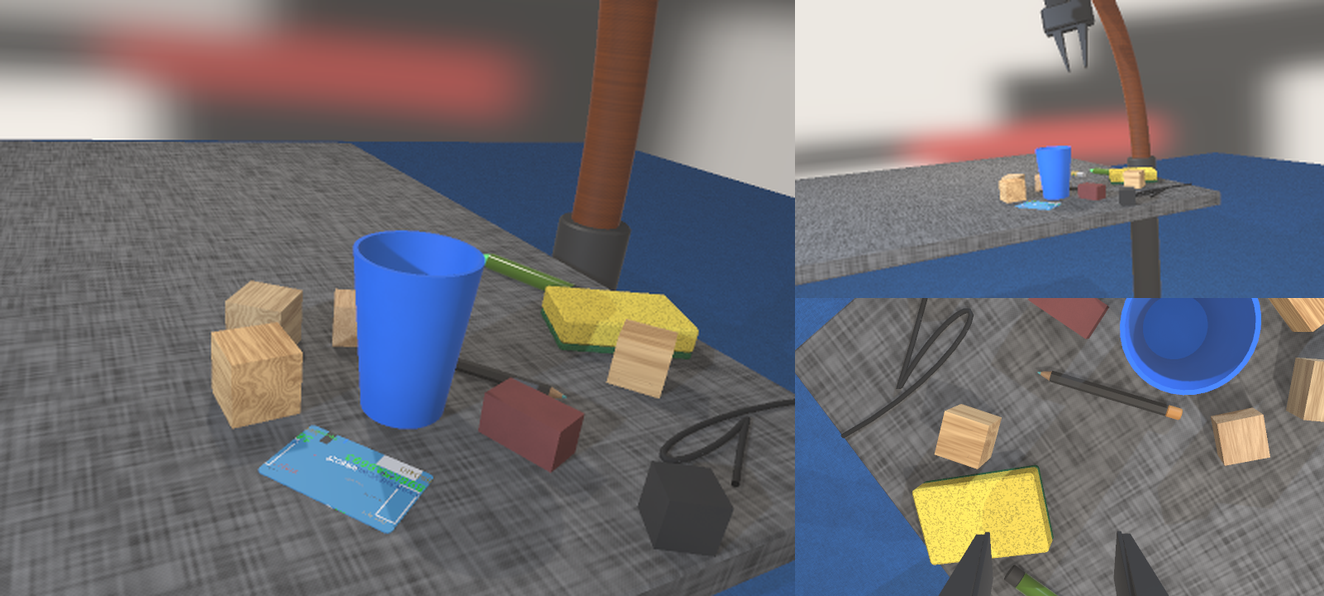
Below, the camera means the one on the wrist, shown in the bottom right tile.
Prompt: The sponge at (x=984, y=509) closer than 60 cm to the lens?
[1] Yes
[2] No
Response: [1] Yes

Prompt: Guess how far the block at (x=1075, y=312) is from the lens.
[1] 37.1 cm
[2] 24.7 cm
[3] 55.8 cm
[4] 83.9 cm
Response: [1] 37.1 cm

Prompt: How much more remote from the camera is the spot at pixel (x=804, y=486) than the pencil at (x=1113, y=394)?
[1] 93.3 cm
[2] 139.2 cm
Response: [1] 93.3 cm

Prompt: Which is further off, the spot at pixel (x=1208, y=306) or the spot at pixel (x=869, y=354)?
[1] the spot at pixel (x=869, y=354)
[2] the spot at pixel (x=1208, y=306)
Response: [1] the spot at pixel (x=869, y=354)

